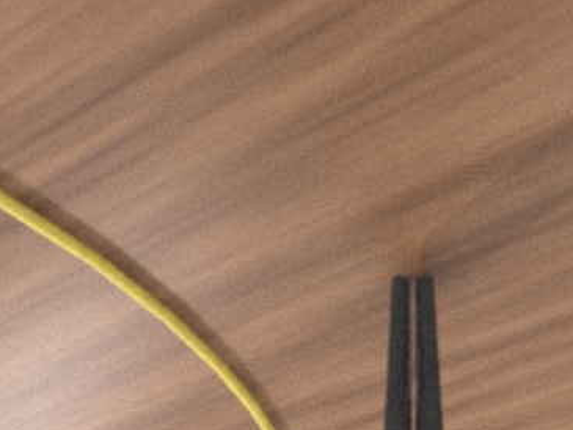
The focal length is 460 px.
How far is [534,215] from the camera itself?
0.111 metres

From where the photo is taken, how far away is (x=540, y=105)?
0.094m

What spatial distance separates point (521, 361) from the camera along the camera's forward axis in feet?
0.473

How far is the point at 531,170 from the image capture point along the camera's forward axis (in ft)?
0.342

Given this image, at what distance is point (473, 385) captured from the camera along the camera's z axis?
15.5 cm

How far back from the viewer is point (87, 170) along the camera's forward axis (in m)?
0.132

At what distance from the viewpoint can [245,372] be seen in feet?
0.556
